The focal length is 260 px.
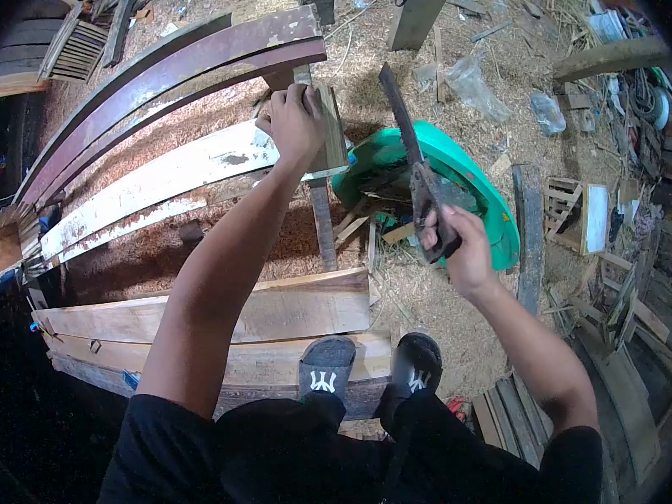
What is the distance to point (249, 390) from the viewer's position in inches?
22.61

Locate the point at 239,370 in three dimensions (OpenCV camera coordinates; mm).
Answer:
(-245, 298, 569)

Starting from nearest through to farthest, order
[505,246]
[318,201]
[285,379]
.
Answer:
[318,201] → [285,379] → [505,246]

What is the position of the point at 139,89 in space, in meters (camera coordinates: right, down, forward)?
(-0.424, -0.357, 0.351)

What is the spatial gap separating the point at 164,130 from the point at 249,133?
29.35 inches

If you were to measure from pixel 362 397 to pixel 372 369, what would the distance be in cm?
8.1

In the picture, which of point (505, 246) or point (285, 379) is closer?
point (285, 379)

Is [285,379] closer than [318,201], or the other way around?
[318,201]

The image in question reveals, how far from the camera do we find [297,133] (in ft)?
1.12

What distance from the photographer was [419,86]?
815mm

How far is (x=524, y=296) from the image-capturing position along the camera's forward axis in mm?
983

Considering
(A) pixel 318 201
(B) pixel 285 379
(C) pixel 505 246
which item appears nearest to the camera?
(A) pixel 318 201

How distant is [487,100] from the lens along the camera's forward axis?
2.550 ft

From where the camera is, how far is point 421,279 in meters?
1.05

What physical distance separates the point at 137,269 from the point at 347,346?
1.07m

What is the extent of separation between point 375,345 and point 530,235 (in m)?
0.91

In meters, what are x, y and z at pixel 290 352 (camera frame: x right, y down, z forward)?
(-0.102, 0.226, 0.546)

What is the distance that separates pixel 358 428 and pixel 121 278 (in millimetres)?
1527

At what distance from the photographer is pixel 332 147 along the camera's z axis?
388 mm

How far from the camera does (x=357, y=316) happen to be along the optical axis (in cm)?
50.4

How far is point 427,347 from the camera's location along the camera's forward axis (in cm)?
52.1

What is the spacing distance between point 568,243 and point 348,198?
1044 mm
